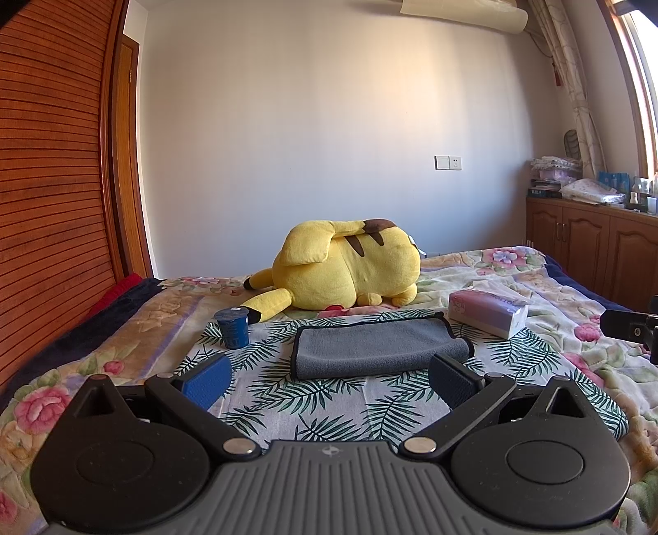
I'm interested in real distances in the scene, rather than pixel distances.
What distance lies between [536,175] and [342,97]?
133.0 centimetres

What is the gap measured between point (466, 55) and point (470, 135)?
58.1 centimetres

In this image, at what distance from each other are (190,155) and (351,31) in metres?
1.259

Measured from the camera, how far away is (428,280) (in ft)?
2.991

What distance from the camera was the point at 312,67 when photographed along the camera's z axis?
147.2 cm

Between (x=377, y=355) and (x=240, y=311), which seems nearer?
(x=377, y=355)

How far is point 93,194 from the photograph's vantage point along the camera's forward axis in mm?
671

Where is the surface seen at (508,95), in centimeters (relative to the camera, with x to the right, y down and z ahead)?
(116.8, -126.2, 149.3)

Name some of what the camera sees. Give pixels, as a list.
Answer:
- window (642, 82)

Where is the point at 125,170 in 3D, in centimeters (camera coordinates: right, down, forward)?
(-124.7, -69.6, 144.7)

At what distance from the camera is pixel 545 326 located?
1.852 feet

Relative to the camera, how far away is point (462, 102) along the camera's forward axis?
5.033ft

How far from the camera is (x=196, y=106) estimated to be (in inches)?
59.50

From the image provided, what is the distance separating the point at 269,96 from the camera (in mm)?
1523

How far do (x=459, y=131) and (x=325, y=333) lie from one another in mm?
1644

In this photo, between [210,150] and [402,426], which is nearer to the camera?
[402,426]

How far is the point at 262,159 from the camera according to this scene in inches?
64.51

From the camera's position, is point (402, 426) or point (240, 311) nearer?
point (402, 426)
